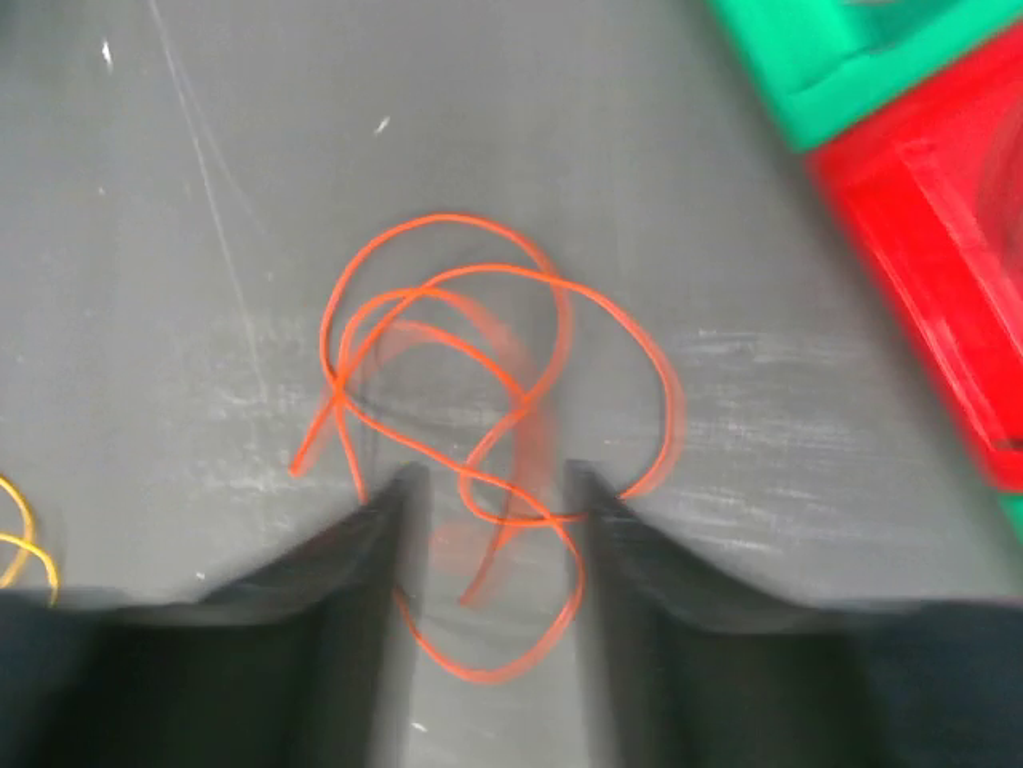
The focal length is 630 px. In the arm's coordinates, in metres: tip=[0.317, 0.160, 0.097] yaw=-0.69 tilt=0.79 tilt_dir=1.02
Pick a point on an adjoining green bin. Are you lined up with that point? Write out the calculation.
Adjoining green bin: at (828, 60)
Where the gripper would land, going straight down: (531, 420)
Error right in the picture: about 0.085 m
Error up in the picture: about 0.109 m
Picture right, in the arm's axes = (cos(yaw), sin(yaw)) = (cos(-0.69), sin(-0.69)) = (0.771, -0.637)
Picture up, in the arm's axes = (-sin(yaw), cos(yaw)) = (0.637, 0.771)
Move = error right * picture right + error up * picture up = 0.085 * (0.771, -0.637) + 0.109 * (0.637, 0.771) = (0.135, 0.030) m
Goal = tip + move = (0.317, 0.160) + (0.135, 0.030) = (0.452, 0.190) m
Distance to move = sqrt(0.135^2 + 0.030^2) = 0.138 m
Lined up (within 0.02 m)? 0.138 >= 0.02, so no
